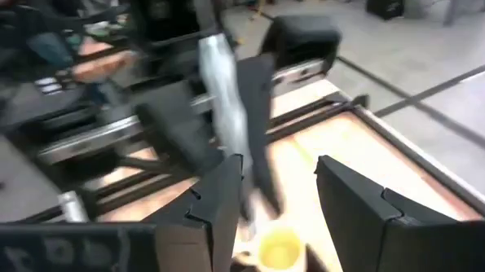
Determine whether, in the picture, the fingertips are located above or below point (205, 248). above
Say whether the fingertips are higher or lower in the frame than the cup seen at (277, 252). higher
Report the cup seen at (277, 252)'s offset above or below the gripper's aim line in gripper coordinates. down: 11.5 in
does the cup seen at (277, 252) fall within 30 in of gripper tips yep
